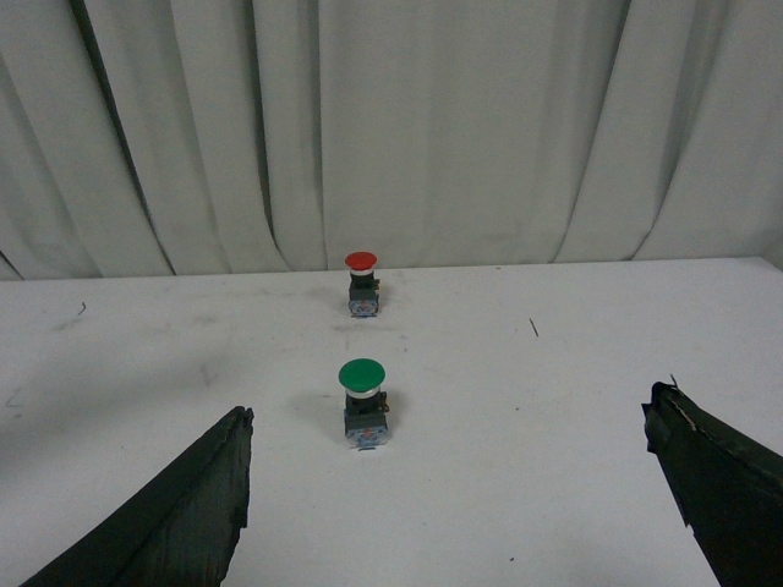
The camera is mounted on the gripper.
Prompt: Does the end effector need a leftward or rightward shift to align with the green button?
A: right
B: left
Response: B

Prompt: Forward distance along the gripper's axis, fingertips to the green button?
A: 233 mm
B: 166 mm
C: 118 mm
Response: A

